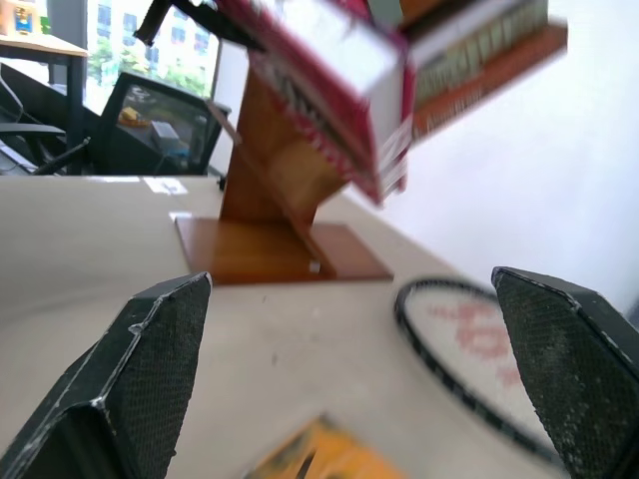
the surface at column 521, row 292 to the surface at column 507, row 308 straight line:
0.8 cm
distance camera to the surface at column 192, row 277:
9.5 cm
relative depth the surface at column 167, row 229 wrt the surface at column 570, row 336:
46.1 cm
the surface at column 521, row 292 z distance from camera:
8.9 cm
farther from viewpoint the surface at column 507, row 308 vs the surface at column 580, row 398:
the surface at column 507, row 308
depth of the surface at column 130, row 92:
111.5 cm
